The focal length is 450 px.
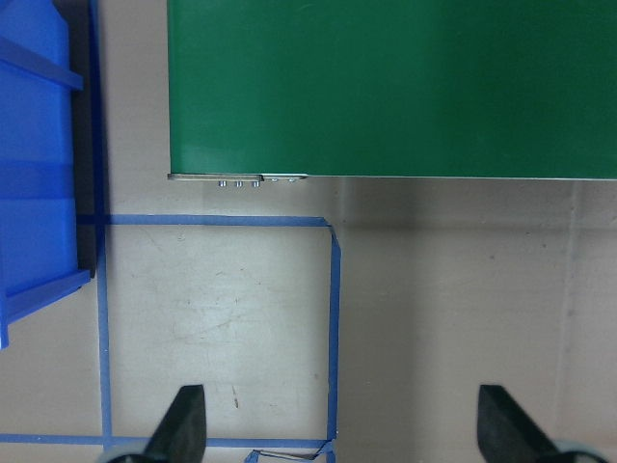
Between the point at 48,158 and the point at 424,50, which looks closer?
the point at 424,50

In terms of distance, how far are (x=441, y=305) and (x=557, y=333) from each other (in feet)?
0.425

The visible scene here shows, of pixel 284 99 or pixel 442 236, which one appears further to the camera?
pixel 442 236

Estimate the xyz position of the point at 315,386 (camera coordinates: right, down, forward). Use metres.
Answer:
(-0.001, 0.165, 0.482)

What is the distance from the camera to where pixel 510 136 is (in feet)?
1.230

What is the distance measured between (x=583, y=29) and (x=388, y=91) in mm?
159

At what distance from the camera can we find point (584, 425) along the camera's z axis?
49.6 cm

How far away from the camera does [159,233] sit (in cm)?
45.1

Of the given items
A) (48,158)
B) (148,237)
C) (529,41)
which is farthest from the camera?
(148,237)

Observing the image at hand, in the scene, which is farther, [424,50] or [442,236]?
[442,236]

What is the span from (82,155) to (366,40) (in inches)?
11.41

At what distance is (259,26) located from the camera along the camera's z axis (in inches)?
14.18

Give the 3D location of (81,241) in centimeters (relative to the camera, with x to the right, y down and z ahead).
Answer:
(-23.7, 0.9, 45.2)

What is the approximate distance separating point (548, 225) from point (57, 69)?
0.481m

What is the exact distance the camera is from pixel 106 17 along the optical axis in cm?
41.6

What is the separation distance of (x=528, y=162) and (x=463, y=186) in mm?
75

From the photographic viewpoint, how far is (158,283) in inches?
18.12

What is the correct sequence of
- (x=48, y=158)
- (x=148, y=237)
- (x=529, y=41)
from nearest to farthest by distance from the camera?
(x=529, y=41)
(x=48, y=158)
(x=148, y=237)

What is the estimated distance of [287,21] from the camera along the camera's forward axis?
1.182 ft

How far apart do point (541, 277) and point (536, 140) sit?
15.8 centimetres

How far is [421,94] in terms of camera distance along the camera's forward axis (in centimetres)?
37.0

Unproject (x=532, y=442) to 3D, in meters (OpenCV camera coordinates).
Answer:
(0.054, 0.052, 0.112)

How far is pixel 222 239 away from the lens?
0.453m
